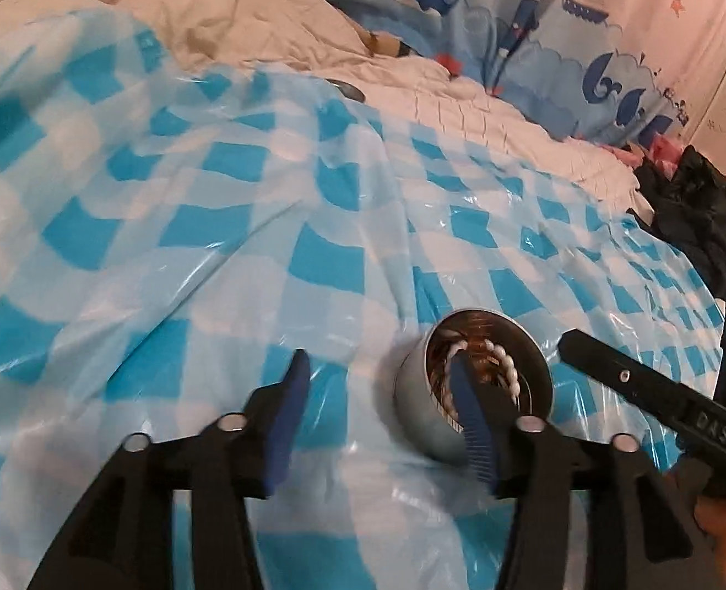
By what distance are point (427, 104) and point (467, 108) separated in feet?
0.373

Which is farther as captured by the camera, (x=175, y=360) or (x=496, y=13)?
(x=496, y=13)

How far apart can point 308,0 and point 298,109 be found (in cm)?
63.3

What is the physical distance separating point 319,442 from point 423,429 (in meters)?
0.061

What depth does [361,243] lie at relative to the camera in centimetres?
28.3

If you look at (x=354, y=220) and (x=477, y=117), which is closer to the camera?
(x=354, y=220)

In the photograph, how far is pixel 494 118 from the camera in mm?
696

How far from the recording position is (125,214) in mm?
216

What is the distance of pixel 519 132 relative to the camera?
0.710m

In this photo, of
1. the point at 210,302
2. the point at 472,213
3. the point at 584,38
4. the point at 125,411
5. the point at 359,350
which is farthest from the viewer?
the point at 584,38

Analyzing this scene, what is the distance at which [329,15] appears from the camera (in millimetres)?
689

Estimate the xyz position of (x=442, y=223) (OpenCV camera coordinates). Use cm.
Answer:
(8.6, -7.7, 35.6)

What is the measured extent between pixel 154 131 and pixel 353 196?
0.830 ft

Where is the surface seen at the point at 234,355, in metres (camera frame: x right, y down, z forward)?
(-0.074, 0.035, 0.184)

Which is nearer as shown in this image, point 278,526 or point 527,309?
point 278,526

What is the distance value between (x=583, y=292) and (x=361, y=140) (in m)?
0.305

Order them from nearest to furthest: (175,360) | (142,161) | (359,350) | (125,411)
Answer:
(125,411) → (175,360) → (359,350) → (142,161)

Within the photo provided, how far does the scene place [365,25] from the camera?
76.2 cm

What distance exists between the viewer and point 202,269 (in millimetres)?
183

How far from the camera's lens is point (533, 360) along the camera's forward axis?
21.7 cm

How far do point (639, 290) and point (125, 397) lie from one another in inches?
22.39

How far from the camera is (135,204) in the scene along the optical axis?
0.224m

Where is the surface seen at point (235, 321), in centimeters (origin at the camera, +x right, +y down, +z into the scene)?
(-7.6, 1.6, 19.3)
